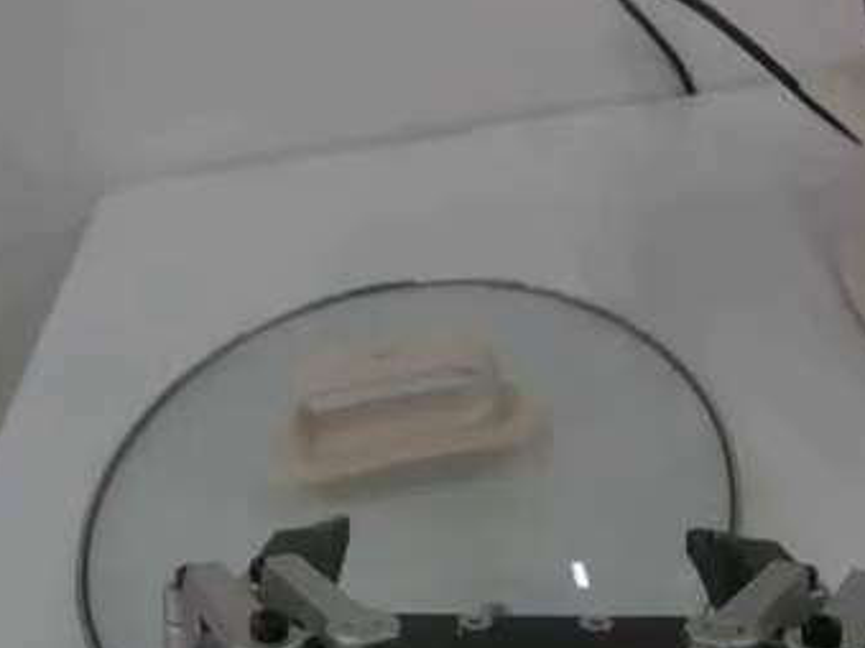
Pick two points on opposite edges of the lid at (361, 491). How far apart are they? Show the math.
True size ≈ 28.0 cm
Opposite edges: (81, 560), (710, 406)
Size in pixels = √((710 − 81)² + (560 − 406)²) = 648 px
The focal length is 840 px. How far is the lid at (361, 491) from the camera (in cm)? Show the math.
Depth = focal length × true size ÷ size in pixels = 840 × 28.0 ÷ 648 = 36.3 cm
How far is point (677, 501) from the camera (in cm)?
34.3
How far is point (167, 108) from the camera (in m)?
0.599
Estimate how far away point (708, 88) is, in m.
0.655
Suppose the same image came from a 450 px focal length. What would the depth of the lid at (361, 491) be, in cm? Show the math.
Depth = focal length × true size ÷ size in pixels = 450 × 28.0 ÷ 648 = 19.4 cm
